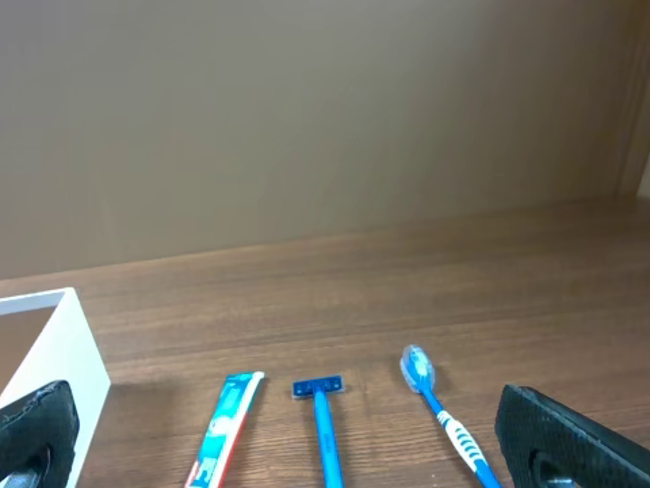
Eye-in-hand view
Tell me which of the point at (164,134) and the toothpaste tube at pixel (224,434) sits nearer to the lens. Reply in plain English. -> The toothpaste tube at pixel (224,434) is closest.
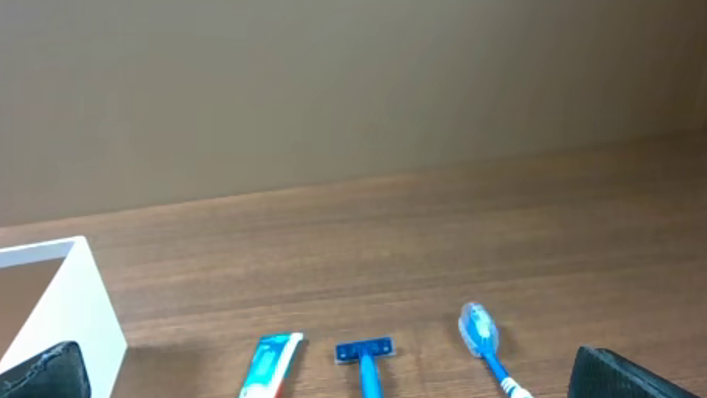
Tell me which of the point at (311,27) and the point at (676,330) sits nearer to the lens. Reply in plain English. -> The point at (676,330) is closest.
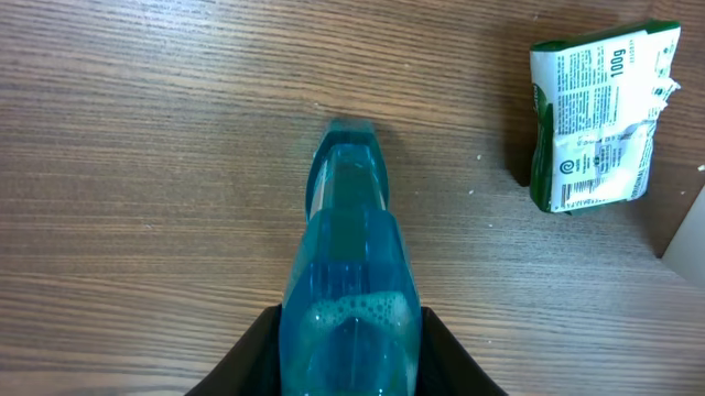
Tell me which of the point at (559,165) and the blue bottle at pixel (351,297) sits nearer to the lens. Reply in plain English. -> The blue bottle at pixel (351,297) is closest.
